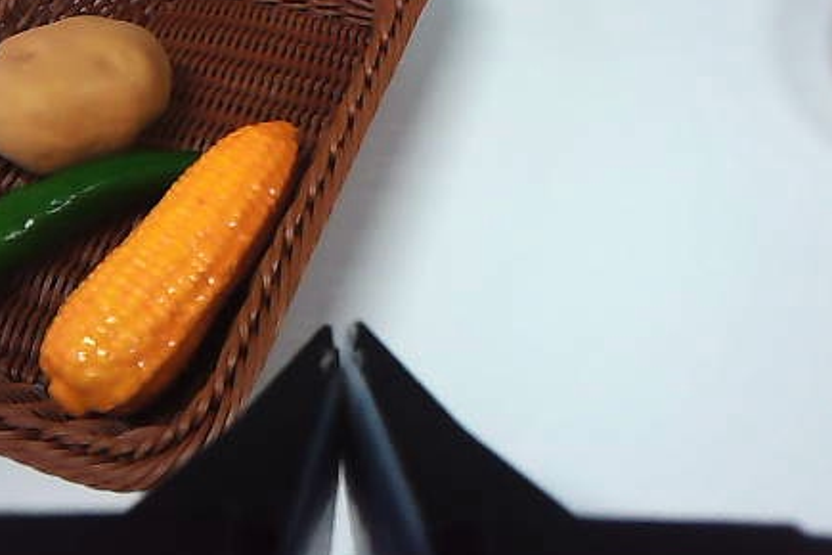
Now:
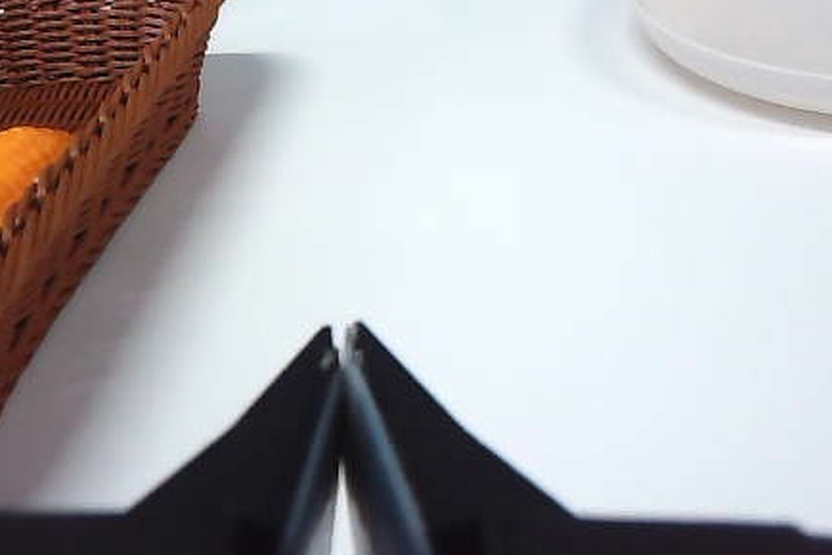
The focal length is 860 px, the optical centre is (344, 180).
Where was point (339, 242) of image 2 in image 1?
[515, 251]
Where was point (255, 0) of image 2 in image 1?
out of view
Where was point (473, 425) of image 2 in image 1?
[615, 477]
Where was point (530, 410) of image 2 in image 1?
[665, 474]
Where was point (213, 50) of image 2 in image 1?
out of view
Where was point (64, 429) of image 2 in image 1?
hidden
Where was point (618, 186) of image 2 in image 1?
[782, 244]
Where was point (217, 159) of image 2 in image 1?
[405, 120]
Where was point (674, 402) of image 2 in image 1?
[785, 495]
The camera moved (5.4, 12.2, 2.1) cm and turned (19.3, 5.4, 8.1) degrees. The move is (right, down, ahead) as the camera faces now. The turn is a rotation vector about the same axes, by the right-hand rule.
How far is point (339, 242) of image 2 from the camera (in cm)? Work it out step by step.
Same point in image 1: (515, 251)
Lens distortion: small
Without the rotation = (515, 251) rotated by (-19.3, -5.4, -8.1) degrees = (473, 537)
Shift in y = 537 - 242 = 295 px
Pixels from centre = 537 - 180 = 357 px
Depth = (focal length × move down - pixels from centre × move ahead) / shift = (860 × 12.2 - 357 × 2.1) / 295 = (10492 - 749.7) / 295 = 9742.3 / 295 = 33.0 cm
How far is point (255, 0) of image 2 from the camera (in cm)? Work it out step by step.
Same point in image 1: out of view, so can't triangulate
Depth ≈ 55.2 cm
